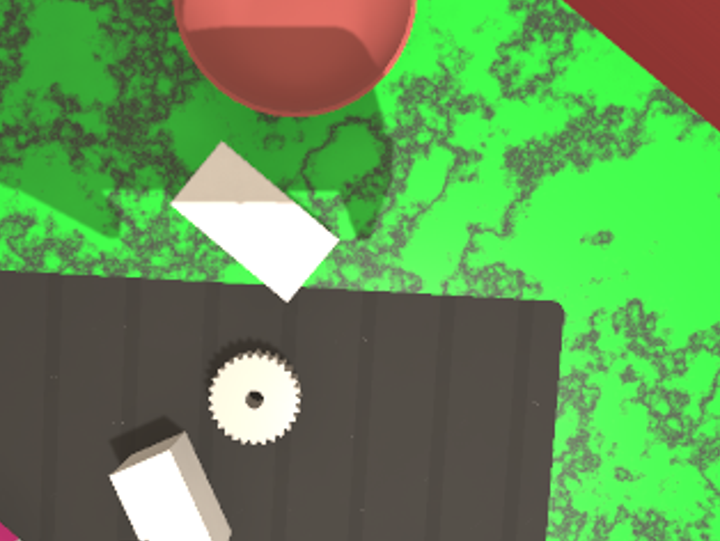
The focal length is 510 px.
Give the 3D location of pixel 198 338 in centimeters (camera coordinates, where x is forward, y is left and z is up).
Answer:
(32.9, 10.8, -4.6)

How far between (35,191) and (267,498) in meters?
0.255

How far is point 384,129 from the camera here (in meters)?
0.348

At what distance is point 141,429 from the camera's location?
1.059ft

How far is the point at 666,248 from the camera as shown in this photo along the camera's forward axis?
0.364 metres

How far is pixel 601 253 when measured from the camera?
360mm

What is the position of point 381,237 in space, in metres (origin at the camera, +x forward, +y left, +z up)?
(0.345, -0.013, 0.020)

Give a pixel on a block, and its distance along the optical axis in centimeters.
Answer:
(255, 221), 31.1 centimeters

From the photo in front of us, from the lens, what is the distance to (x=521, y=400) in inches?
13.78

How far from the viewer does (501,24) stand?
359 millimetres

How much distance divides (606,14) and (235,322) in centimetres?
54.4

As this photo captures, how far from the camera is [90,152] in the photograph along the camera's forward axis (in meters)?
0.328

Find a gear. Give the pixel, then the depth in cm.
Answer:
[253, 413], 30.8 cm

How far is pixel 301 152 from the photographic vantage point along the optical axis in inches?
13.46
